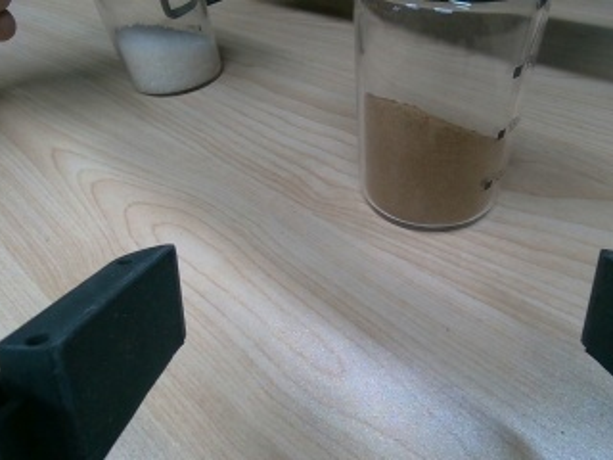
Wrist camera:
Query: Find the white-powder jar and give the pixel.
Result: x=163, y=45
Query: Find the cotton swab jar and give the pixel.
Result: Cotton swab jar not found.
Query: Identify the one closer to the camera: pixel x=299, y=238 or pixel x=359, y=409.
Result: Pixel x=359, y=409.
Query: How far does pixel x=608, y=135 lie from the point of view of this shot? Report lengths in mm. Say it as you would aloud.
Result: One hundred fifty-eight millimetres.
Query: Using depth, how far is pixel x=374, y=420 from the brown-powder jar located at x=441, y=115? Report lengths in mm. Say it as you would aloud.
Result: Seventy-nine millimetres.
